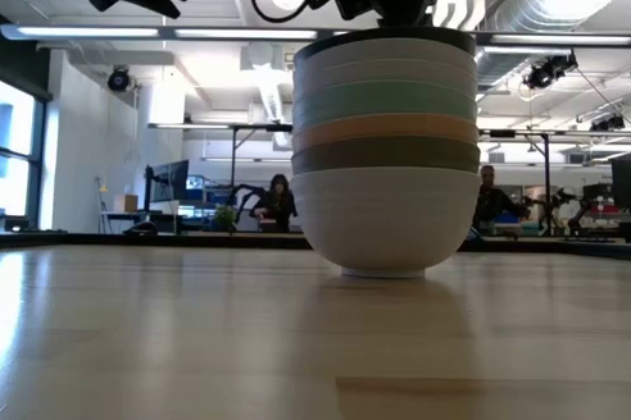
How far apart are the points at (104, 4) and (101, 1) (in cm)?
0.4
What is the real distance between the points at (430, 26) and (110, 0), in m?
0.39
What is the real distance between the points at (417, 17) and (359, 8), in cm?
9.7
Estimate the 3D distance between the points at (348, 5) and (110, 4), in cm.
29.5
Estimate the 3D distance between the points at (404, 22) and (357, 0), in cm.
8.5
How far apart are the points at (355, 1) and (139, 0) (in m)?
0.25
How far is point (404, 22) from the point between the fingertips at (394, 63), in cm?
4.2
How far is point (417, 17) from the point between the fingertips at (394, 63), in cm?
4.9
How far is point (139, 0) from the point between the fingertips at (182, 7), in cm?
5.0
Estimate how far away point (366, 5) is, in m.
0.49
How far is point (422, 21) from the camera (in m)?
0.44
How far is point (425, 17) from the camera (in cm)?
44.5
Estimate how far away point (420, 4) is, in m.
0.42
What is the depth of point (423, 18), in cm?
44.5
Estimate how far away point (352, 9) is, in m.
0.49
